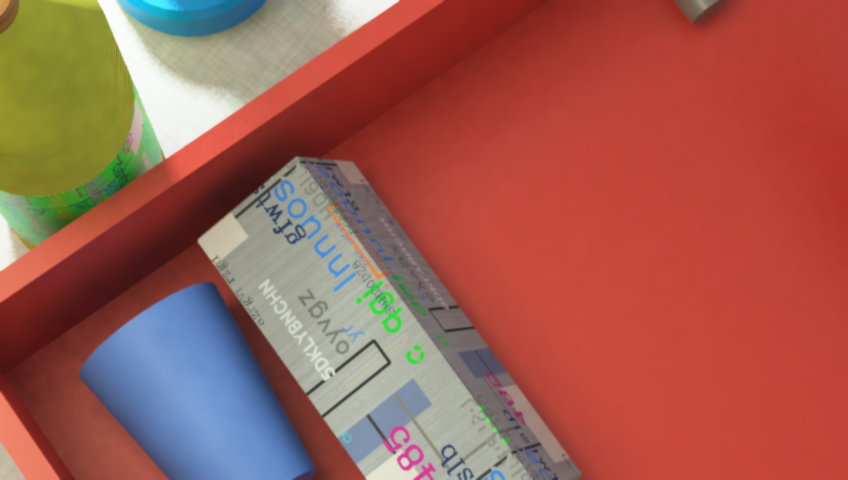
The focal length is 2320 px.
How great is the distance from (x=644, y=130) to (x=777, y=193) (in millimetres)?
77

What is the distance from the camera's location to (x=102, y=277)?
3.793 feet

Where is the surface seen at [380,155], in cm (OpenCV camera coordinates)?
(-2.3, -4.4, 122.2)

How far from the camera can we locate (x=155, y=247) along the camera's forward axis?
3.838 feet

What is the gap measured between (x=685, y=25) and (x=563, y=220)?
0.413 ft

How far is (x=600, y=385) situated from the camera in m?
1.193

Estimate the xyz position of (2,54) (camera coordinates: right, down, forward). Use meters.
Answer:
(-0.171, -0.075, 0.943)

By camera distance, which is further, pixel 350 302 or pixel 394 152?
pixel 394 152

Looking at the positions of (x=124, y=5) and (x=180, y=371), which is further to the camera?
(x=124, y=5)

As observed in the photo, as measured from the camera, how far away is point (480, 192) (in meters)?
1.217

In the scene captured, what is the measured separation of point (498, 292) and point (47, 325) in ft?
0.759

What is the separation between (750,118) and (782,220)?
5.7 centimetres

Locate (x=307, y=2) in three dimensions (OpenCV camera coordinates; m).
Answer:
(-0.062, -0.127, 1.244)

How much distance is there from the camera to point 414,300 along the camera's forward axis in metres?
1.120

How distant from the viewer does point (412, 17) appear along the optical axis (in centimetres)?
111.6

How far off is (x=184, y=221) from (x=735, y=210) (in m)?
0.287

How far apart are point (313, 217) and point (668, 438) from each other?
0.726 feet

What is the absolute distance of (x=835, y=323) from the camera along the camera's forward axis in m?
1.200

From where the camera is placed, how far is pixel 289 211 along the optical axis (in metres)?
1.122

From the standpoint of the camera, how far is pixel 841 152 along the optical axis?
122.1cm
